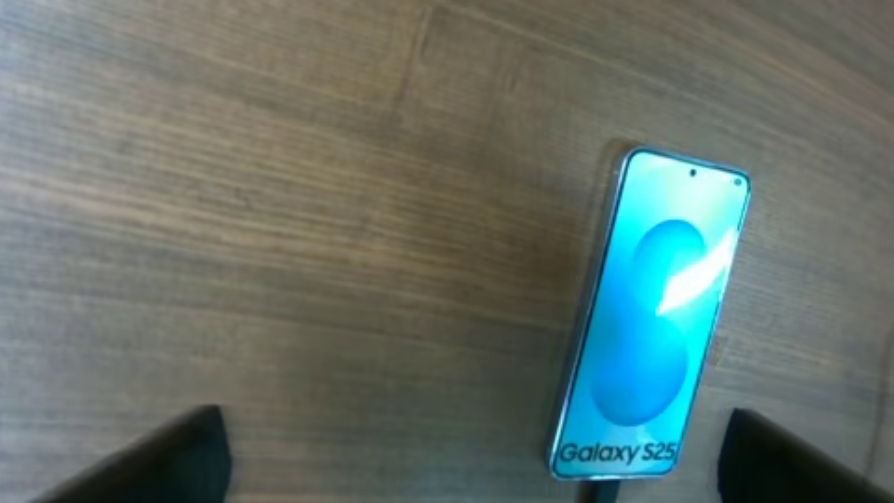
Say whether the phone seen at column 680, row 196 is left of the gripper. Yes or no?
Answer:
no
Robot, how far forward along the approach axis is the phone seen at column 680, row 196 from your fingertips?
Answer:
about 0.164 metres
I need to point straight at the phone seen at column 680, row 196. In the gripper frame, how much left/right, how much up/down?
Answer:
0.083 metres to the right, 0.029 metres down
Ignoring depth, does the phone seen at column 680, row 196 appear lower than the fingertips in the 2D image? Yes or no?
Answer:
no
